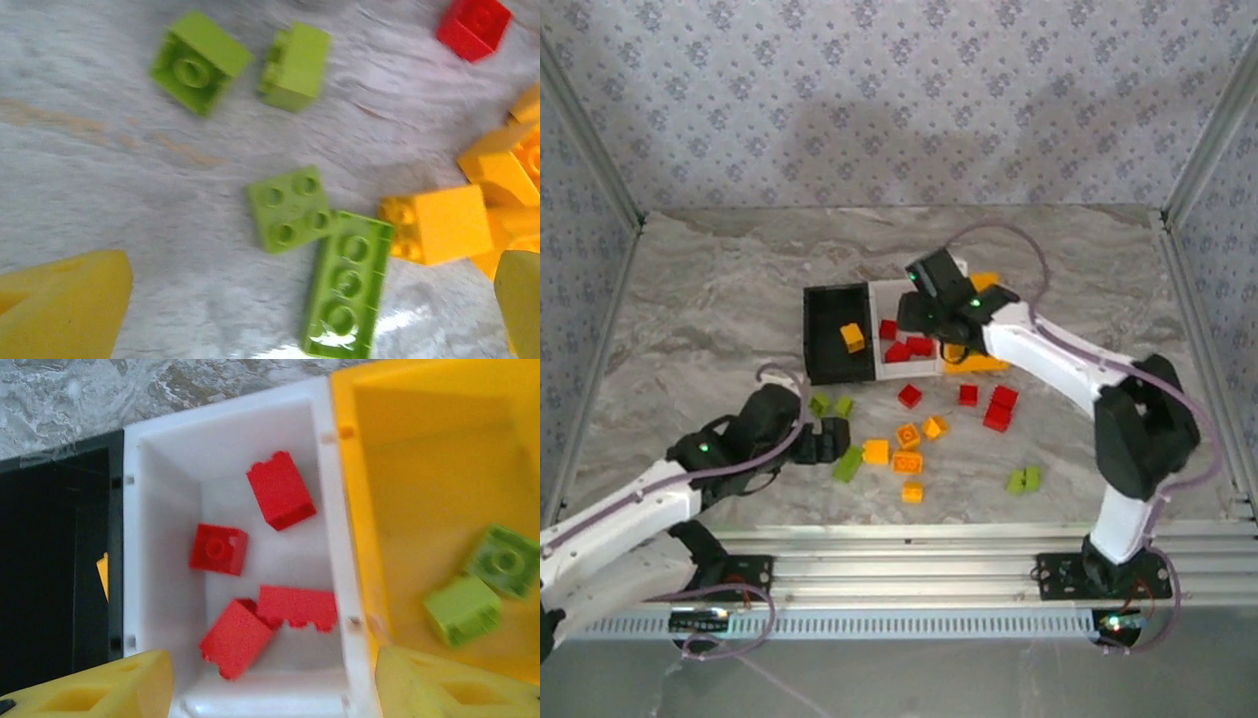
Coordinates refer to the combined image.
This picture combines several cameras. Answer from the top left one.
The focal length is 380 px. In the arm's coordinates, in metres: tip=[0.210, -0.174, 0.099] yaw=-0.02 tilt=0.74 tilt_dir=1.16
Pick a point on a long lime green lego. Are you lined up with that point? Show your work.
Long lime green lego: pixel (346, 283)
Going straight down, the gripper lands at: (251, 247)
Offset right in the image ≈ 0.043 m
Offset up in the image ≈ -0.017 m
Image right, in the arm's axes = (cos(yaw), sin(yaw)) = (cos(-0.02), sin(-0.02)) = (1.000, -0.020)
Image up, in the arm's axes = (-sin(yaw), cos(yaw)) = (0.020, 1.000)
Move = offset right × image right + offset up × image up = 0.043 × (1.000, -0.020) + (-0.017) × (0.020, 1.000) = (0.043, -0.018) m
Target = tip + move = (0.210, -0.174) + (0.043, -0.018) = (0.253, -0.192) m
Length of the move = √(0.043² + (-0.018)²) = 0.047 m
Lined up (within 0.02 m)? 0.047 ≥ 0.02, so no
